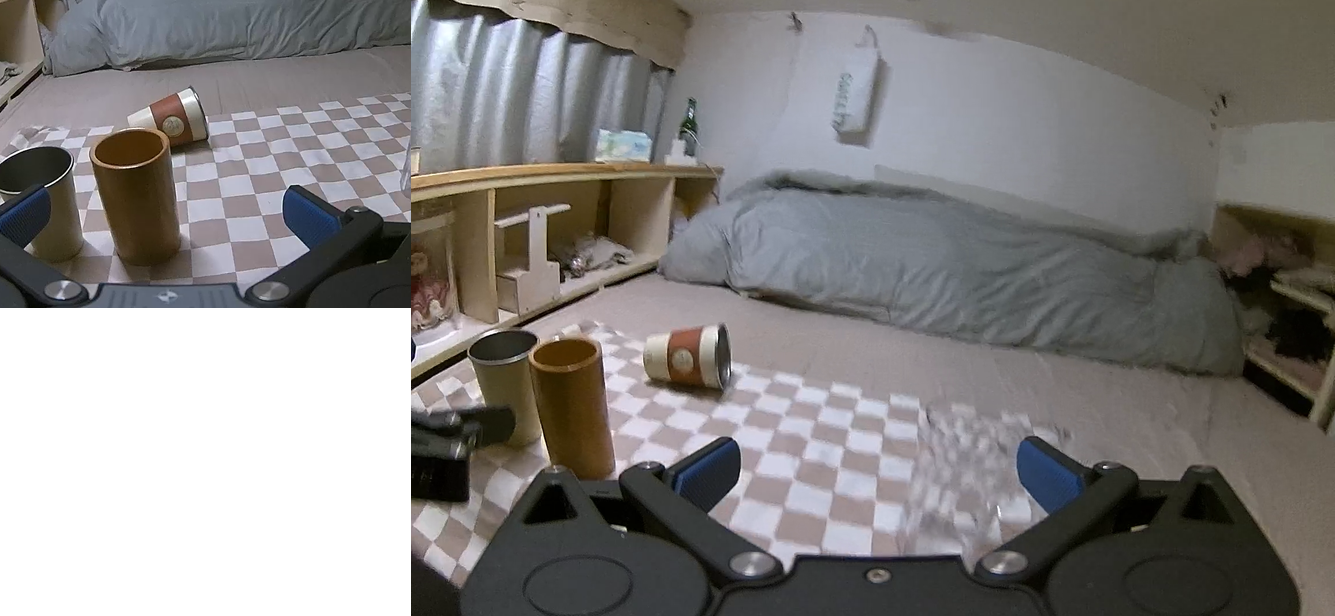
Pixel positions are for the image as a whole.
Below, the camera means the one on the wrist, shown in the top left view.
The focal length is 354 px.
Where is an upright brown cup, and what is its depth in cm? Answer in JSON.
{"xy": [138, 195], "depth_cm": 28.2}
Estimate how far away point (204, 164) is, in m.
0.467
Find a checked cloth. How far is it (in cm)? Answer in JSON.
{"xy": [285, 161], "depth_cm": 44.8}
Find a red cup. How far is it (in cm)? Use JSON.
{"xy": [173, 118], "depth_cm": 48.7}
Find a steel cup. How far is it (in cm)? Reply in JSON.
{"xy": [62, 219], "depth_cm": 30.9}
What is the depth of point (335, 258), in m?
0.070
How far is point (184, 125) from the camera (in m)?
0.487
